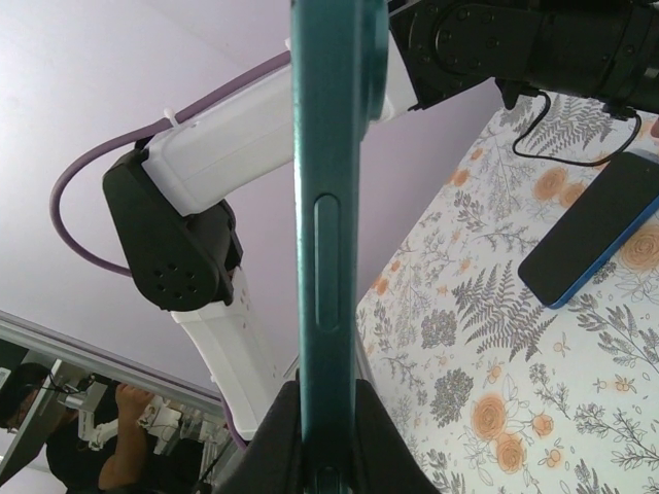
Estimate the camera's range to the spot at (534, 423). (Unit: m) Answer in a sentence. The camera is separated from the spot at (534, 423) by 0.361 m.
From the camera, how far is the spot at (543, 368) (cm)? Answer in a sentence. The spot at (543, 368) sits 37.9 cm from the camera.
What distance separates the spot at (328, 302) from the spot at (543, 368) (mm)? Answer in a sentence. The actual distance between the spot at (328, 302) and the spot at (543, 368) is close to 377 mm.
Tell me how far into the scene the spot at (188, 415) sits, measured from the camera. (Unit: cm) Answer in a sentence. In this image, the depth of the spot at (188, 415) is roughly 136.8 cm.
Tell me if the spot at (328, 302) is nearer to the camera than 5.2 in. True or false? true
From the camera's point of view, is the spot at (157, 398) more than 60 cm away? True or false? true
